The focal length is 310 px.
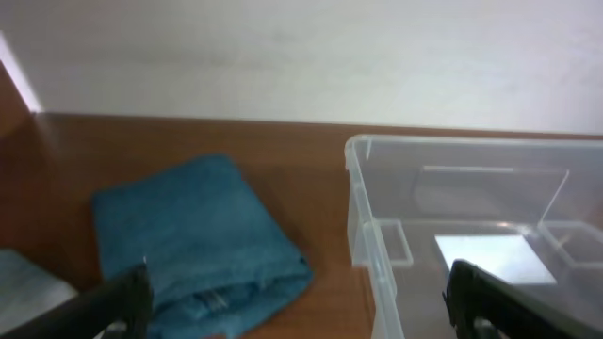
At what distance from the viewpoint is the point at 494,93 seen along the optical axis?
0.607m

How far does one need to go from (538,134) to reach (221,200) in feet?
2.221

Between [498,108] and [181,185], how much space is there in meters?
0.626

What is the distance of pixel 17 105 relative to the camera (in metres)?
0.613

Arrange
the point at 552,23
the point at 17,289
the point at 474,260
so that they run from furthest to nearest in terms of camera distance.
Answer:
1. the point at 552,23
2. the point at 474,260
3. the point at 17,289

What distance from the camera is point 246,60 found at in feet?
1.900

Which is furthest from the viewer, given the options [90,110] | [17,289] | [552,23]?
[90,110]

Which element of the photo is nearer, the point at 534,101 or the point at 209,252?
the point at 209,252

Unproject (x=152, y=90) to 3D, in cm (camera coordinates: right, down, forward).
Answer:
(-30.6, -16.2, 61.9)

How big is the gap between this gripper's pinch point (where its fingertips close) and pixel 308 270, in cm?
25.3

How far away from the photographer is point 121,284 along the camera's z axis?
7.9cm

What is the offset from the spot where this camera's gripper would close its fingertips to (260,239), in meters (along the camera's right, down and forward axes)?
(-0.045, 0.043, 0.242)

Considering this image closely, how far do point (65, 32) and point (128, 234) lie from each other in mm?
462

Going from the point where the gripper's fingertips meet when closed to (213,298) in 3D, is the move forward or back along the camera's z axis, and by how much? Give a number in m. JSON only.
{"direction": "forward", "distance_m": 0.205}

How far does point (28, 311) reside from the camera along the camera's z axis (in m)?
0.281

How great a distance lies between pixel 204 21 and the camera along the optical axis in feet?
1.768

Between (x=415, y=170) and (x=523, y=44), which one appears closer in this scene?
(x=415, y=170)

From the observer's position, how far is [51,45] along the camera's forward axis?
56.9 centimetres

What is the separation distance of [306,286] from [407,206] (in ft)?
0.590

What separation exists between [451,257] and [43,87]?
80.6cm

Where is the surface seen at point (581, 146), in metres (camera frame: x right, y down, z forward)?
(0.335, -0.029, 0.363)

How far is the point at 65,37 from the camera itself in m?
0.560

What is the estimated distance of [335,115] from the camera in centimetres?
64.4

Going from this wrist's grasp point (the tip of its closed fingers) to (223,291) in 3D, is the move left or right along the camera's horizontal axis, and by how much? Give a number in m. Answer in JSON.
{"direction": "left", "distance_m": 0.077}

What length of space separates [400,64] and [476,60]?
5.53 inches

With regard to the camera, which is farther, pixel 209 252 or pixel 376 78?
pixel 376 78

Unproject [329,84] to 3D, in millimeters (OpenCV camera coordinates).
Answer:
(53, -170, 604)
